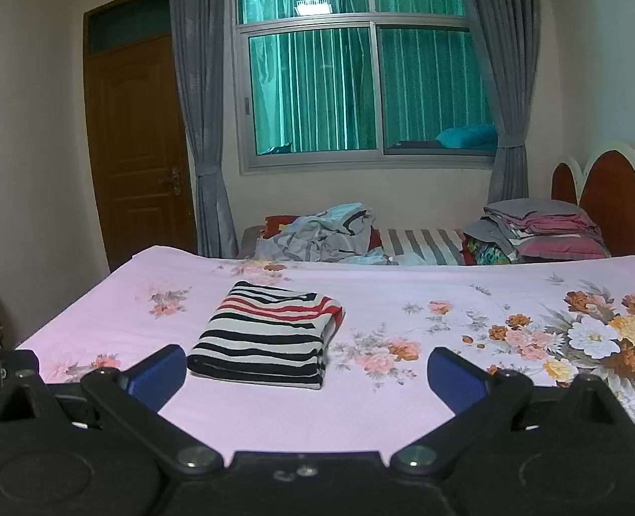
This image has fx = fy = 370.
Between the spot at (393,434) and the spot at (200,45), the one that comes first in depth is the spot at (393,434).
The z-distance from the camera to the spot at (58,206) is 2.13 m.
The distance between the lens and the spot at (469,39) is 2.00 m.
